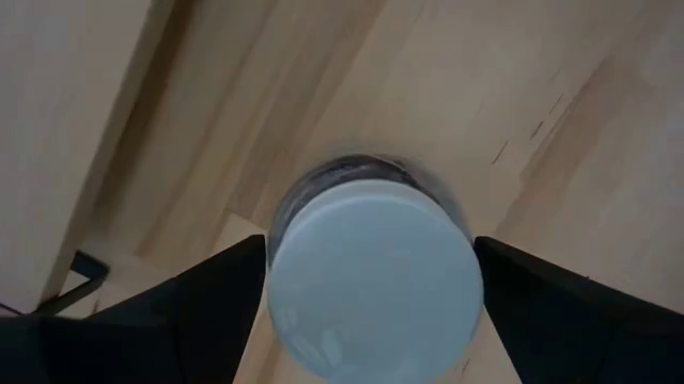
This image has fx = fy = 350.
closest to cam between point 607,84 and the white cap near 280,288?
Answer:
The white cap near 280,288.
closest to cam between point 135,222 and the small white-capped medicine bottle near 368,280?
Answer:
The small white-capped medicine bottle near 368,280.
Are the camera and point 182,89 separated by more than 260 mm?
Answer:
No.
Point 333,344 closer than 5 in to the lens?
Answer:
Yes.
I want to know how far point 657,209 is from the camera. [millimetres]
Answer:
Roughly 187 mm from the viewpoint.
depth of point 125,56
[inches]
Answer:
Roughly 5.4 in from the viewpoint.
